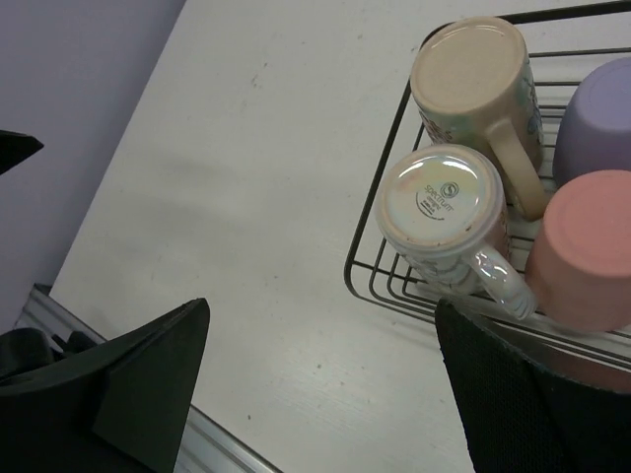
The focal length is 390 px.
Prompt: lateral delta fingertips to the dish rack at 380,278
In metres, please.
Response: Something like 0.061 m to the right.

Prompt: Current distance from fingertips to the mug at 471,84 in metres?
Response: Distance is 0.181 m.

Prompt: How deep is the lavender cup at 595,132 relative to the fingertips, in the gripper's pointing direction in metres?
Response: Around 0.121 m forward.

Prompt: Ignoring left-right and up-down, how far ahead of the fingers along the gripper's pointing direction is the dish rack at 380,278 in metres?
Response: 0.153 m more.

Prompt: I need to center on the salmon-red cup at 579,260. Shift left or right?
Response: Right for the salmon-red cup at 579,260.

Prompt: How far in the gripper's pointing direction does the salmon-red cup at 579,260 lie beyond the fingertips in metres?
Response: About 0.039 m.

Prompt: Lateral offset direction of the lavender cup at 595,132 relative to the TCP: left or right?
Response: Right!

